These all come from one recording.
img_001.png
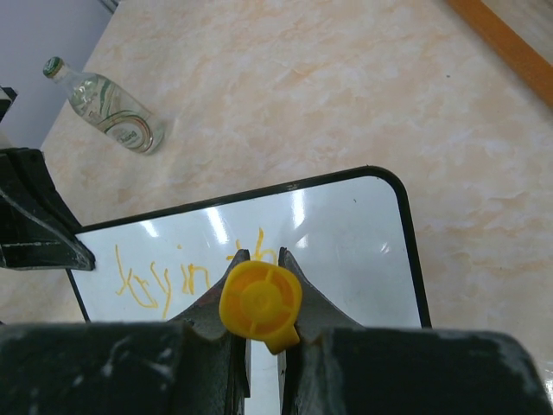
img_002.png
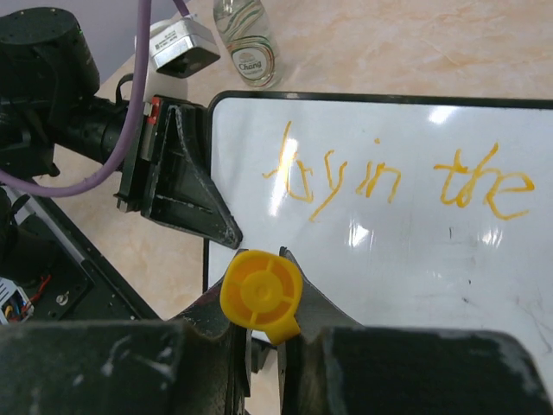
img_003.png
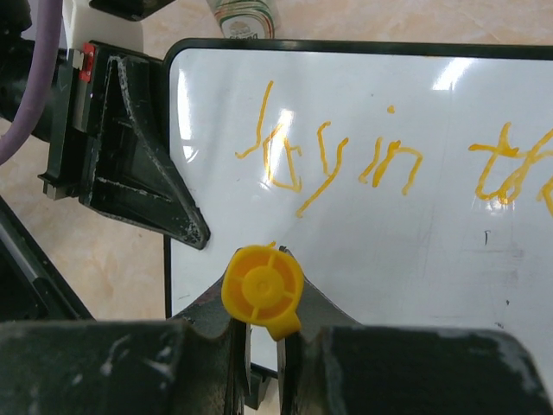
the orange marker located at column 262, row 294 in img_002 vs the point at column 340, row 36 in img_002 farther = point at column 340, row 36 in img_002
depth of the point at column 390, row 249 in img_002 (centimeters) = 22.7
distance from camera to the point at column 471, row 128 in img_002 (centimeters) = 20.0
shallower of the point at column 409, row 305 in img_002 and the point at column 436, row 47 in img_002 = point at column 409, row 305 in img_002
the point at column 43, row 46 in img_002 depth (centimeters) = 23.6
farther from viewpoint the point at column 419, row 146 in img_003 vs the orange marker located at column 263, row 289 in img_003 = point at column 419, row 146 in img_003
